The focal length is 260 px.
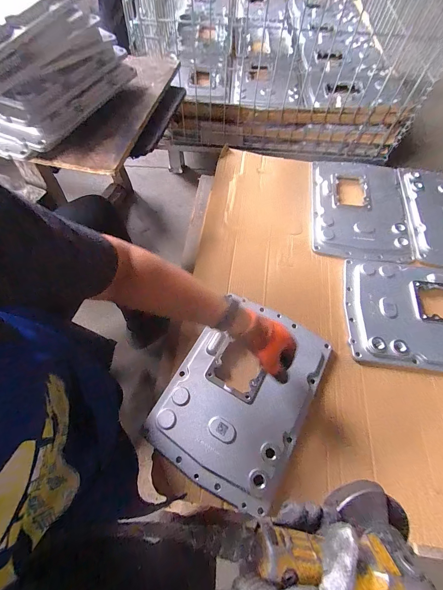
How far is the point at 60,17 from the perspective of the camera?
1.770 feet

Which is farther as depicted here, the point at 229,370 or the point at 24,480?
the point at 229,370

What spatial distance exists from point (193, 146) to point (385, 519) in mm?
1311

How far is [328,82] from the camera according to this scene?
1099mm

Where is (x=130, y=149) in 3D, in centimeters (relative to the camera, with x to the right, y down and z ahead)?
(-20.6, -32.9, 59.8)

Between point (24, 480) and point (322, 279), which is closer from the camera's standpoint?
point (24, 480)

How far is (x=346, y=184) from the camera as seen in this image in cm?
86.3

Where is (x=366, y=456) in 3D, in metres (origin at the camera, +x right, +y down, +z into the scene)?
(0.279, 0.311, 0.502)

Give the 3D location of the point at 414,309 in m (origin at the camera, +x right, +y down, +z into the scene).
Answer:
(0.484, 0.037, 0.663)

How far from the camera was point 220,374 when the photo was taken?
0.569 metres

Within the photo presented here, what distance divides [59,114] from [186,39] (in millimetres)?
1137

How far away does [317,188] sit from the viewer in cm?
85.4

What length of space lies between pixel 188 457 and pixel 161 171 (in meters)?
1.221

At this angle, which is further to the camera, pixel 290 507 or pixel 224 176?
pixel 224 176

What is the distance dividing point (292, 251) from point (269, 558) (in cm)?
65.9

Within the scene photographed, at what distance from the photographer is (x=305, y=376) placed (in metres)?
0.564

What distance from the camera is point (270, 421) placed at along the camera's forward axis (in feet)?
1.731

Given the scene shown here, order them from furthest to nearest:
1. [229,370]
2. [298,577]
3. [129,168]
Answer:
[129,168] > [229,370] > [298,577]

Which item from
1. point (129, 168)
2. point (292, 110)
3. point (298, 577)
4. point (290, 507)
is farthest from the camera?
point (129, 168)

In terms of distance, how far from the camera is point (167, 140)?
1.142 metres

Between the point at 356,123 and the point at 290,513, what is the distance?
128.7cm

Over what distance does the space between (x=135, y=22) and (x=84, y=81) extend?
47.7 cm

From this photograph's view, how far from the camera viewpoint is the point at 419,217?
80.4 centimetres
